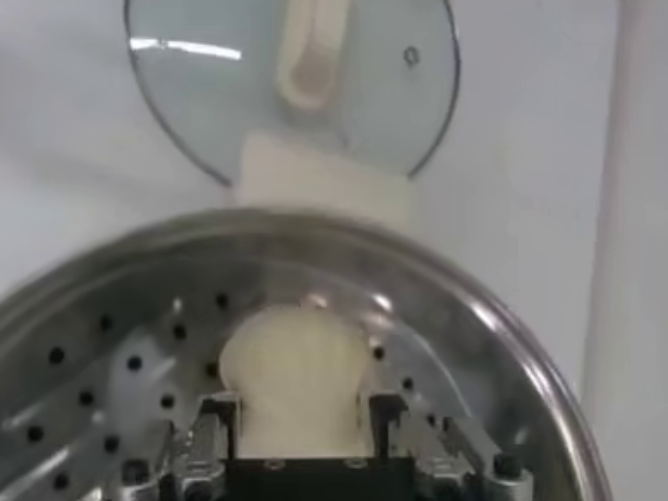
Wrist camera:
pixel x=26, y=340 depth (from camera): 21.7 centimetres.
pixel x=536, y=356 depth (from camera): 27.0 centimetres.
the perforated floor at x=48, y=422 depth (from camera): 22.7 centimetres.
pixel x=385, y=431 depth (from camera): 20.5 centimetres.
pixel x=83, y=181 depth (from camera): 38.5 centimetres.
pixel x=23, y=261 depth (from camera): 36.1 centimetres.
